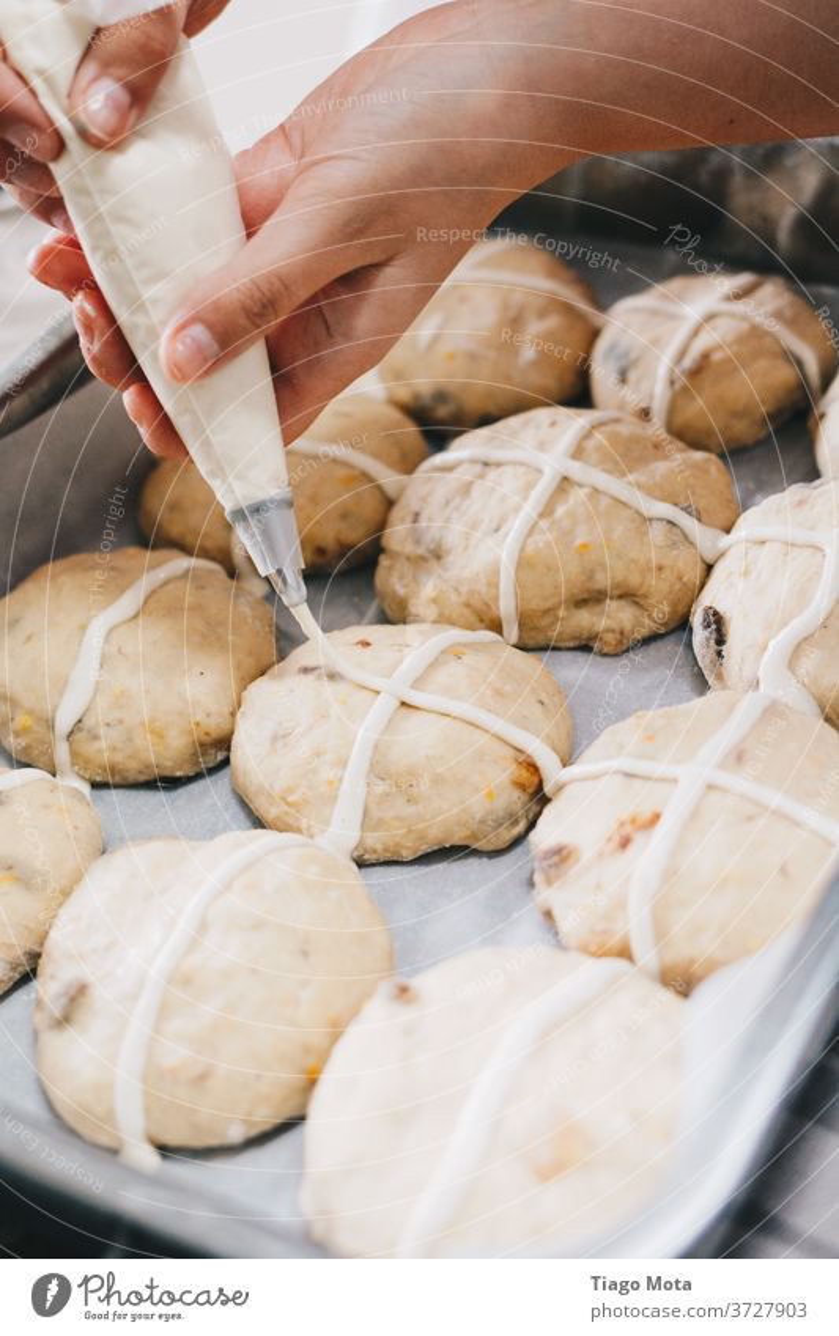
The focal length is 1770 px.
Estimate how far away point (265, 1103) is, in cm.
35.9
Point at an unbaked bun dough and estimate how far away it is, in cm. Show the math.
Position in the image: (495, 1108)
Opposite edges: (303, 1193), (680, 1026)
Size in the image = √((680 - 303)² + (1193 - 1026)²) = 412 px
Real size ≈ 7.9 cm
Distance = focal length · real size / size in the image = 1770 · 7.9 / 412 = 33.9 cm
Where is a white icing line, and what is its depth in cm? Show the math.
Position in the image: (155, 998)
Opposite edges: (120, 1155), (255, 831)
Size in the image = √((255 - 120)² + (1155 - 831)²) = 351 px
Real size ≈ 7.2 cm
Distance = focal length · real size / size in the image = 1770 · 7.2 / 351 = 36.3 cm
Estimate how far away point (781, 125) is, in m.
0.444
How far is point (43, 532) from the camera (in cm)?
47.1
